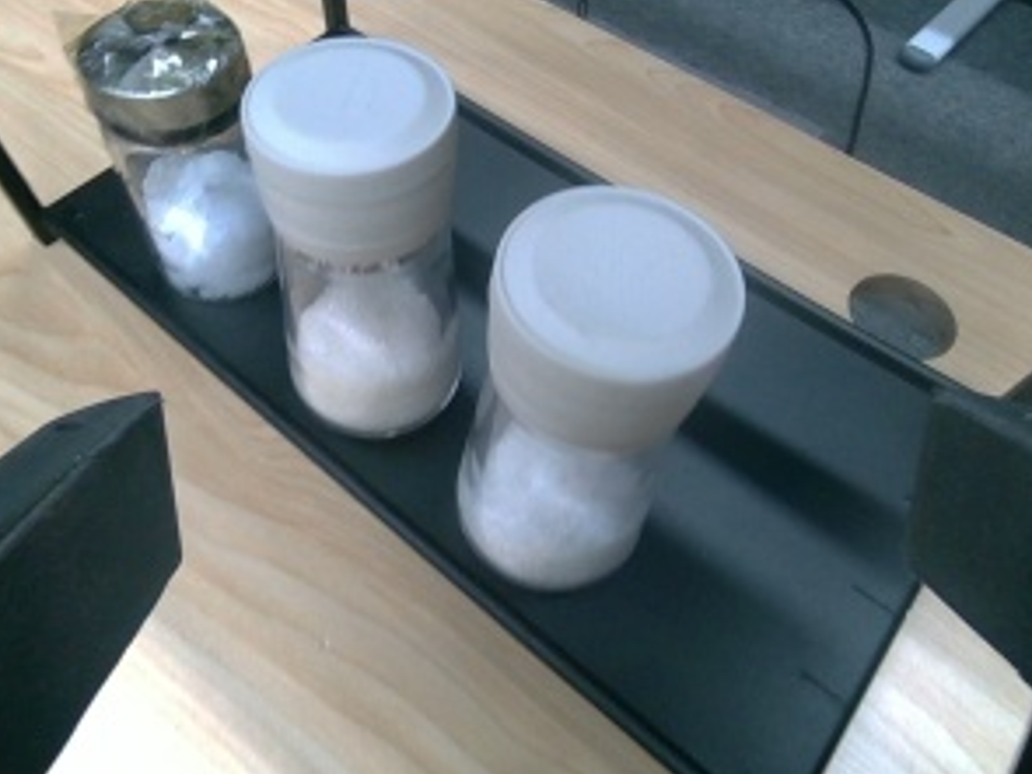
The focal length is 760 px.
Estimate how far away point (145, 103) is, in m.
0.262
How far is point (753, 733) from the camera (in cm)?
26.8
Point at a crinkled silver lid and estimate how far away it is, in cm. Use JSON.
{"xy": [162, 54], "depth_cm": 26.6}
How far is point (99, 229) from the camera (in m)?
0.378
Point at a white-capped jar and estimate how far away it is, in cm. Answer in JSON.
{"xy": [613, 281], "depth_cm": 19.4}
